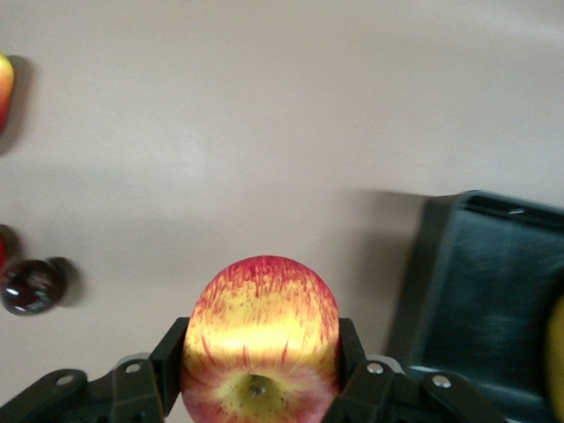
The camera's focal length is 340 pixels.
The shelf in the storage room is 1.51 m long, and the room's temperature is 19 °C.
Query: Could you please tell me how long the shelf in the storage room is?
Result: The shelf in the storage room is 1.51 m long.
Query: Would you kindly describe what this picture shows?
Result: A black gripper holds a red and yellow apple above a pale surface, with a dark tray on the right and a dark round fruit and parts of other reddish items on the left.
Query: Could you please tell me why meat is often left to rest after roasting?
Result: Resting lets the juices settle back through the meat, so less is lost when it is carved.
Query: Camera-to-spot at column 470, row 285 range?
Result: The spot at column 470, row 285 has a depth from the camera of 356 millimeters.
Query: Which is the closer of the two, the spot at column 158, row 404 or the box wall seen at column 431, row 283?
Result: Depth-wise, of the spot at column 158, row 404 and the box wall seen at column 431, row 283, the nearer is the spot at column 158, row 404.
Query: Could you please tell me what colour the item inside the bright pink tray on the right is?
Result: The tray on the right is actually black, and the item partly visible inside it is yellowish.
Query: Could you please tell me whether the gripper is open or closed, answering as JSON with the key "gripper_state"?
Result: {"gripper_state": "partly closed around an object"}
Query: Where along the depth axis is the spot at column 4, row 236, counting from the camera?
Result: Looking through the camera, the spot at column 4, row 236 is about 401 millimeters away.
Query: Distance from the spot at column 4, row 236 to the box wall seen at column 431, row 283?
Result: In the real scene, the box wall seen at column 431, row 283 and the spot at column 4, row 236 are separated by 467 millimeters, point to point.
